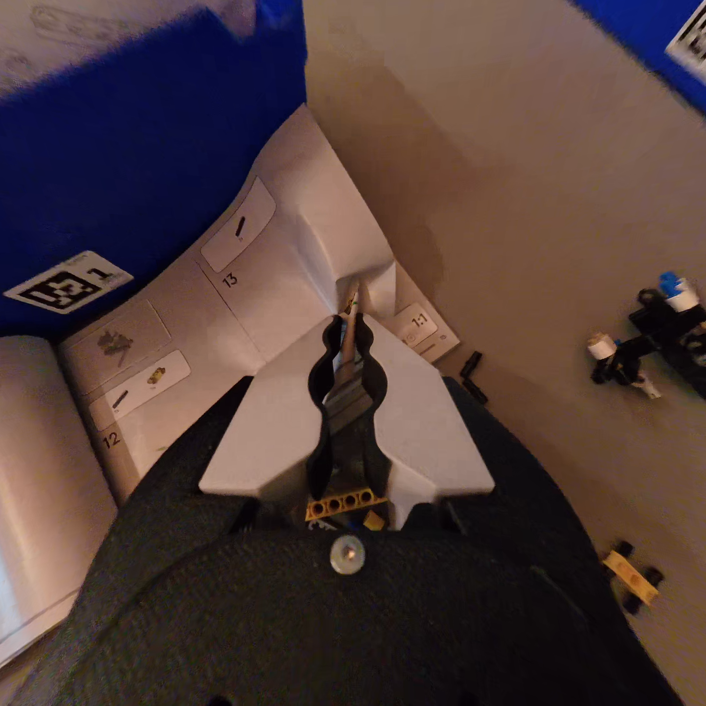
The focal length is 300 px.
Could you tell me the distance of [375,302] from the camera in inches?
6.00

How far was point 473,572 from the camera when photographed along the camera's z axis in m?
0.048

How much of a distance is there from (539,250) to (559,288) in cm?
2.6

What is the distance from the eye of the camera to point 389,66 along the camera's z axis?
214mm

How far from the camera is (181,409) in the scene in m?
0.154

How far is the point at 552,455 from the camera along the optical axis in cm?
15.6

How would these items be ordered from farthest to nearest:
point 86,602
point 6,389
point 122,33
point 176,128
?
point 6,389
point 176,128
point 122,33
point 86,602

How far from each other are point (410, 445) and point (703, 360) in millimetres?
178

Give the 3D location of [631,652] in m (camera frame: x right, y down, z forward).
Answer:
(0.041, 0.044, 0.043)

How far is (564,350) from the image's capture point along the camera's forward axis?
0.169 metres

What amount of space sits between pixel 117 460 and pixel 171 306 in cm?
8.4

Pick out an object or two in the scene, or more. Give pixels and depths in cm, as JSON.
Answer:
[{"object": "white instruction booklet", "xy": [183, 343], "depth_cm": 16.4}, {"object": "blue bin", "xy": [133, 153], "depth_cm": 10.6}]

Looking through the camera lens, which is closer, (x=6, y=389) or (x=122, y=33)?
(x=122, y=33)

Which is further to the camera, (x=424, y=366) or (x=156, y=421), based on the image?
(x=156, y=421)

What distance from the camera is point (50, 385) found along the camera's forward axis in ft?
0.473

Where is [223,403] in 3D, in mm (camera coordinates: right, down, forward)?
(-38, 15, 86)

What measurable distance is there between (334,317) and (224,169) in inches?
3.31

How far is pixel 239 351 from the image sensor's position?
16.3cm
